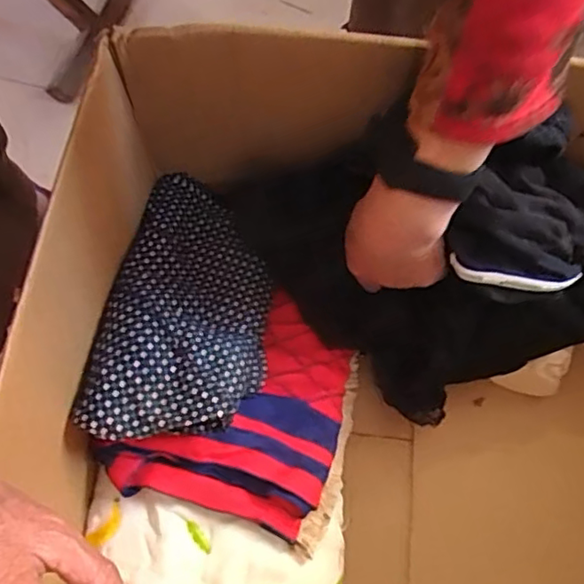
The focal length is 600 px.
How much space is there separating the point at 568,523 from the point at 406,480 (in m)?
0.152

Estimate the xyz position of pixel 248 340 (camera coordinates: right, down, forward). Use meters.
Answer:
(-0.034, 0.038, 0.473)

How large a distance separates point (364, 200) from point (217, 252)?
17.7 cm

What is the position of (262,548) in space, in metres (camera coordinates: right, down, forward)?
(-0.023, 0.197, 0.459)

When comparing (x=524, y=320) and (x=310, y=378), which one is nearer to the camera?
(x=524, y=320)

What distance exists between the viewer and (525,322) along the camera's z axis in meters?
0.442

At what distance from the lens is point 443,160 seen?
1.125 feet

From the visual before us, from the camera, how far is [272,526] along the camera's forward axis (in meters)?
0.459

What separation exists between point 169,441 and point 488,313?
0.855ft

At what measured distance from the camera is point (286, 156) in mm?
486

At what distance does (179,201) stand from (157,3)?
400 millimetres

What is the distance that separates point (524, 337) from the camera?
0.446 m

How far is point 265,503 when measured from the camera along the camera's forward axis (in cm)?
46.4

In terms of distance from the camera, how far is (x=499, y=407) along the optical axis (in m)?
0.587

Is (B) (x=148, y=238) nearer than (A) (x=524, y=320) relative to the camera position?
No

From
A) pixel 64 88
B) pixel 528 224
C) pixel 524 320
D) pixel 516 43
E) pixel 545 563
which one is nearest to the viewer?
pixel 516 43

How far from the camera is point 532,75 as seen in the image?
0.295 meters

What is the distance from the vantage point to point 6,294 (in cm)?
42.4

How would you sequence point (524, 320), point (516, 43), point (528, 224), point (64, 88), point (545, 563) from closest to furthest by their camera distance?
point (516, 43)
point (528, 224)
point (524, 320)
point (545, 563)
point (64, 88)

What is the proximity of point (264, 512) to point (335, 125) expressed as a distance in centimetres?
30.2

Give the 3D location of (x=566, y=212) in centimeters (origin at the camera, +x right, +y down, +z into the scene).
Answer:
(19.7, -5.7, 42.8)

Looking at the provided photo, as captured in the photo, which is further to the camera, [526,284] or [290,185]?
[290,185]

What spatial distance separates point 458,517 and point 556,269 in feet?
0.888
